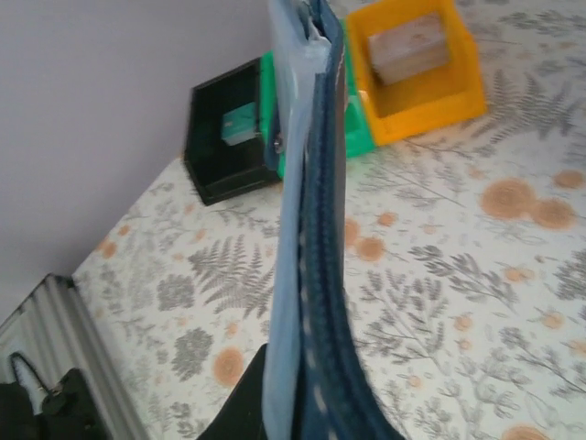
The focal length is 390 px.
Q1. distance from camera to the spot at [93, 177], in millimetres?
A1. ~639 millimetres

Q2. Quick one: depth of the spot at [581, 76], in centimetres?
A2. ~40.2 centimetres

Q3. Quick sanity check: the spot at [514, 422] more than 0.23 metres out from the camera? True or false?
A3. true

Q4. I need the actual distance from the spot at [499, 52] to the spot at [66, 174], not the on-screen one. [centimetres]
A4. ~62.9 centimetres

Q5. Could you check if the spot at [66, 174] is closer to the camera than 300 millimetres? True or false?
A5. false

